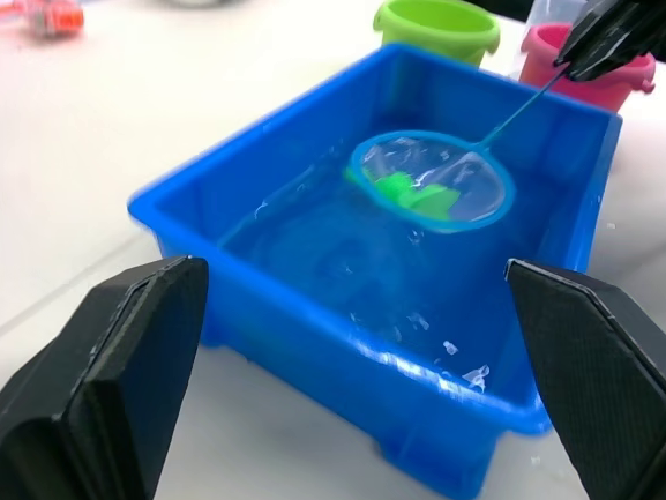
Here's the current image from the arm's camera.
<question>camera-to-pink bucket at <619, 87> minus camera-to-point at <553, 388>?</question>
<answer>Around 29 centimetres</answer>
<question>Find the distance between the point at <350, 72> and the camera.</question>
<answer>Around 34 centimetres</answer>
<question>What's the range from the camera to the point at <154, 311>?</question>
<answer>Around 7 centimetres</answer>
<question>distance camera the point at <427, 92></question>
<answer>Around 38 centimetres</answer>
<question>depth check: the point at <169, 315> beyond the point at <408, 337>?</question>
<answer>No</answer>
